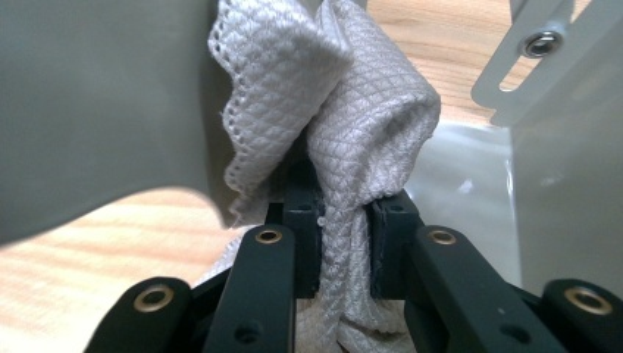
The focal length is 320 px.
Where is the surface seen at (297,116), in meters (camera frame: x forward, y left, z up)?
(0.084, 0.003, 0.016)

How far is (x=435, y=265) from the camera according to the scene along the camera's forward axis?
0.064 metres

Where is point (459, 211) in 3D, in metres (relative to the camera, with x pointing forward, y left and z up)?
(0.122, -0.057, -0.013)

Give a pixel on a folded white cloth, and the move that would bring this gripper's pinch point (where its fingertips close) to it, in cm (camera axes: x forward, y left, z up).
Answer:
[346, 94], offset (-3.0, 0.0, 3.0)

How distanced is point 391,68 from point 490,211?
74 millimetres

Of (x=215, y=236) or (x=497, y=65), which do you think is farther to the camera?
(x=497, y=65)

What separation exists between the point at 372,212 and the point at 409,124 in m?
0.025

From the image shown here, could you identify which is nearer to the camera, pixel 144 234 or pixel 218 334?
pixel 218 334

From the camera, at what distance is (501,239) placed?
11.8 centimetres

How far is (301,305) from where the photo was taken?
8.7 cm

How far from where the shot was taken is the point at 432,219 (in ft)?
0.398

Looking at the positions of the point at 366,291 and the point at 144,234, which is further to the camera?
the point at 144,234

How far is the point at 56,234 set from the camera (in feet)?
0.389

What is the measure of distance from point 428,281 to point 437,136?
8.6 cm

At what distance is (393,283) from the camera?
0.268 feet

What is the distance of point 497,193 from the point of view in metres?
0.125

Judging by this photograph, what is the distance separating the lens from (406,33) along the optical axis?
0.159 metres

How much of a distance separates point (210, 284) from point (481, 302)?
0.053m
